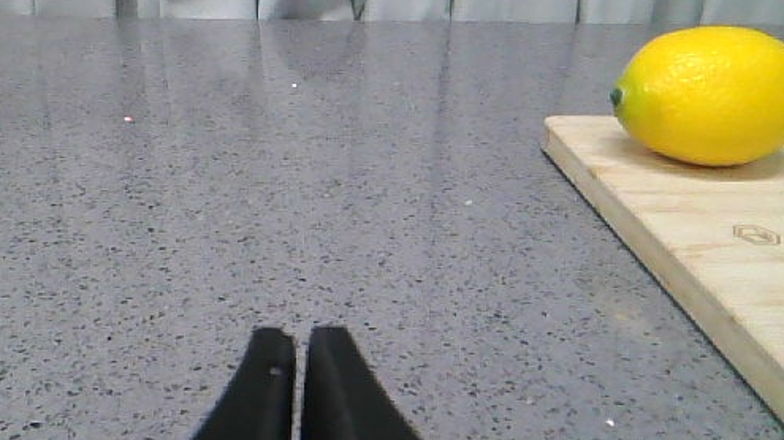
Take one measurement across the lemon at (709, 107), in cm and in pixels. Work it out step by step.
Physical span: about 6.4 cm
Endpoints: (709, 26), (709, 165)
Apparent span = 165 - 26 = 139 px
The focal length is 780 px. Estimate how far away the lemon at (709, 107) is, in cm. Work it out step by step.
Distance from the camera = focal length * physical span / apparent span = 780 * 6.4 / 139 = 35.9 cm
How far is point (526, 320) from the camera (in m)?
0.284
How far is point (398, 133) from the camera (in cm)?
45.7
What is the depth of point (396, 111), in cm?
49.2
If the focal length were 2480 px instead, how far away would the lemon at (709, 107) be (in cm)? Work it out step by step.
Distance from the camera = focal length * physical span / apparent span = 2480 * 6.4 / 139 = 114.2 cm
